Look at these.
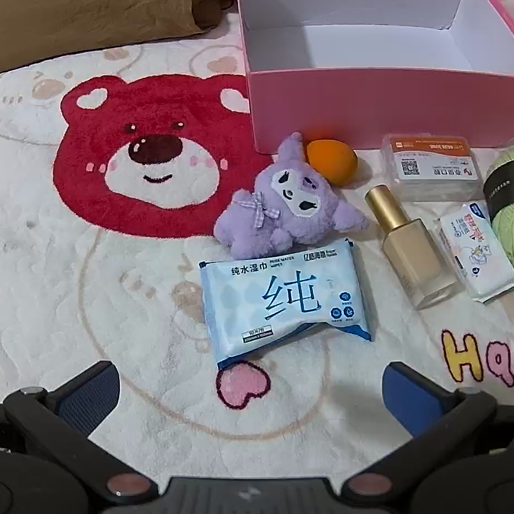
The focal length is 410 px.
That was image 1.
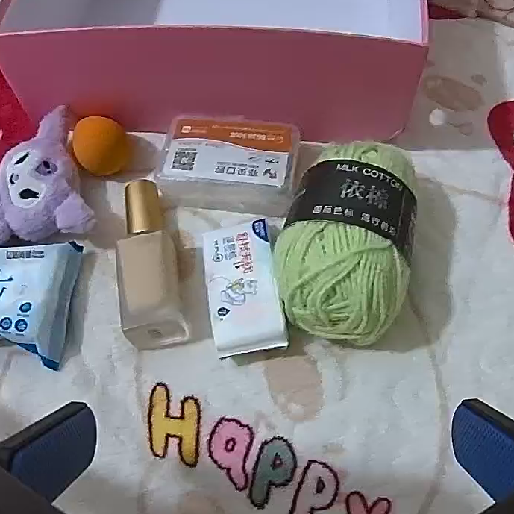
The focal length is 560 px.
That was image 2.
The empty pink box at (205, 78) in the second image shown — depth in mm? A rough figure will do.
It's roughly 340 mm from the lens.
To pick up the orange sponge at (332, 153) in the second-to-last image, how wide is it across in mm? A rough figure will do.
That'd be about 50 mm.
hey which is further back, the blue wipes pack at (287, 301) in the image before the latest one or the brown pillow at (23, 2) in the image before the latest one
I think the brown pillow.
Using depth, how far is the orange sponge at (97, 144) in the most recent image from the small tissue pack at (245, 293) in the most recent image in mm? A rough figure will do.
151 mm or so.
